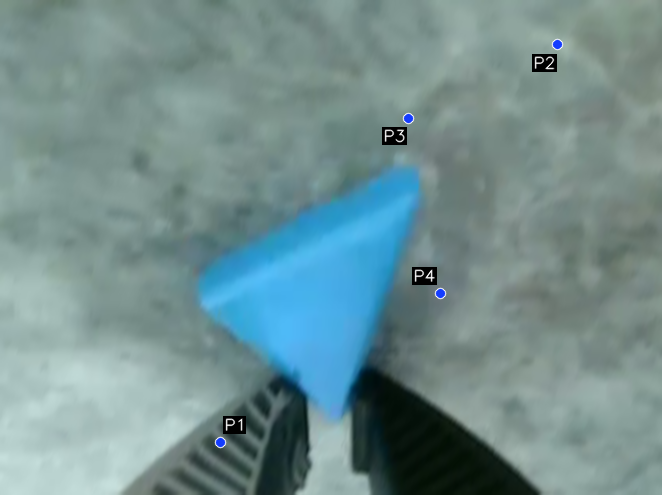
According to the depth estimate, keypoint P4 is 0.119 m from the camera.
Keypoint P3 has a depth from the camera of 0.100 m.
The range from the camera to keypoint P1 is 0.103 m.
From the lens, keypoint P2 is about 0.096 m away.
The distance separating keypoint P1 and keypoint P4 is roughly 0.043 m.
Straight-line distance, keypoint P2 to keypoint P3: 0.022 m.
